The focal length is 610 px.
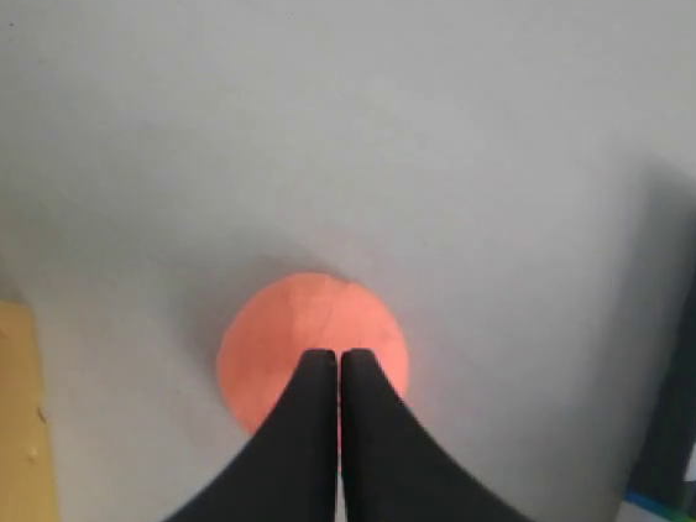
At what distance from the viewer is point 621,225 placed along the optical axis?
161 mm

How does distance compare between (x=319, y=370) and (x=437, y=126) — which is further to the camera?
(x=437, y=126)

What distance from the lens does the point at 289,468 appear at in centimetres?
7.7

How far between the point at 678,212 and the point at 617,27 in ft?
0.187

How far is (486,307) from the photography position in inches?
6.37

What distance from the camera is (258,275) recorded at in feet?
0.570

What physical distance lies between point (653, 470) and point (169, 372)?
0.396 ft

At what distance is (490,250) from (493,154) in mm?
28

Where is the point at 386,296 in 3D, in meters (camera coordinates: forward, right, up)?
(0.166, 0.010, -0.010)

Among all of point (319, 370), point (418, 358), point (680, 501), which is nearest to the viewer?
point (319, 370)

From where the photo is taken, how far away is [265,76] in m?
0.190

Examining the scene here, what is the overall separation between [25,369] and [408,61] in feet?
0.461

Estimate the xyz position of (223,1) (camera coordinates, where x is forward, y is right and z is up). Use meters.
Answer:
(0.199, -0.042, 0.087)

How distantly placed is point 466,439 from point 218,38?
5.63 inches

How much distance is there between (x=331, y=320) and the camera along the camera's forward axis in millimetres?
151

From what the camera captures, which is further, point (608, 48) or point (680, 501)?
point (608, 48)

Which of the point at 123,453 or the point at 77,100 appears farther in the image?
the point at 77,100

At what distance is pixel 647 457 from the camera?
13.9 centimetres

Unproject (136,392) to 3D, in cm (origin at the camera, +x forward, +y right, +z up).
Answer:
(17.1, -5.9, -3.6)

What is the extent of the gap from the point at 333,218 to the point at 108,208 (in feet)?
0.233

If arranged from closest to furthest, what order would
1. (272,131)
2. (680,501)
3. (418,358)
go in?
(680,501) → (418,358) → (272,131)

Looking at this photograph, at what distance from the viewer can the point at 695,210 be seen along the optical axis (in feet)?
0.523

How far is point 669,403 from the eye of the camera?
140 mm
